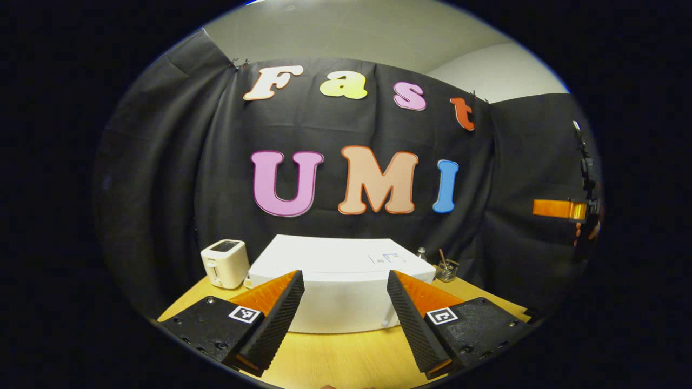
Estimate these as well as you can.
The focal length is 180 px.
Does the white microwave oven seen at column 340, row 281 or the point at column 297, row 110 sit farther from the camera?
the point at column 297, row 110
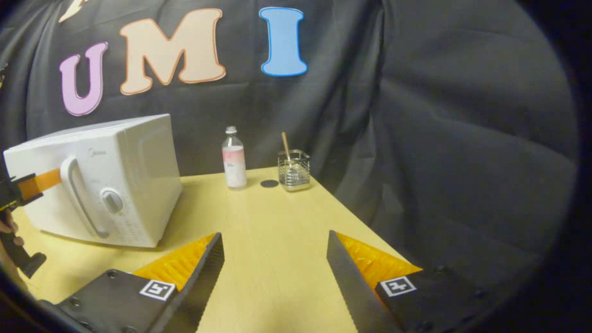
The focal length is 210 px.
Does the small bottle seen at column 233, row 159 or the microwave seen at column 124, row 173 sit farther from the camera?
the small bottle
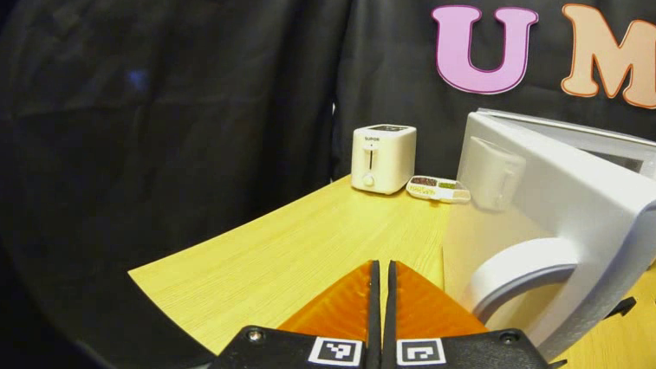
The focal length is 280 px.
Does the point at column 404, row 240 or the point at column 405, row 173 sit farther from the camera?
the point at column 405, row 173
